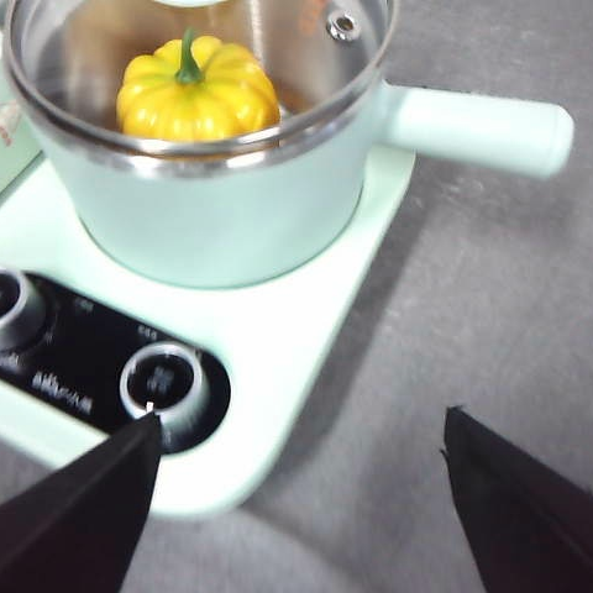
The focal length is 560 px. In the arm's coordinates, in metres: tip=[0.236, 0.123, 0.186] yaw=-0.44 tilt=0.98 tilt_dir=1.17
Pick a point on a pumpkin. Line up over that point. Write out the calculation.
Pumpkin: pixel (197, 90)
Spot straight below the gripper: (318, 562)
Offset right in the image ≈ -0.054 m
Offset up in the image ≈ 0.181 m
Image right, in the arm's axes = (cos(yaw), sin(yaw)) = (cos(-0.44), sin(-0.44)) = (0.905, -0.426)
Image up, in the arm's axes = (-sin(yaw), cos(yaw)) = (0.426, 0.905)
Move = offset right * image right + offset up * image up = -0.054 * (0.905, -0.426) + 0.181 * (0.426, 0.905) = (0.028, 0.187) m
Goal = tip + move = (0.236, 0.123) + (0.028, 0.187) = (0.264, 0.310) m
Length of the move = sqrt(0.028^2 + 0.187^2) = 0.189 m
Lined up already (within 0.02 m)? 0.189 >= 0.02, so no
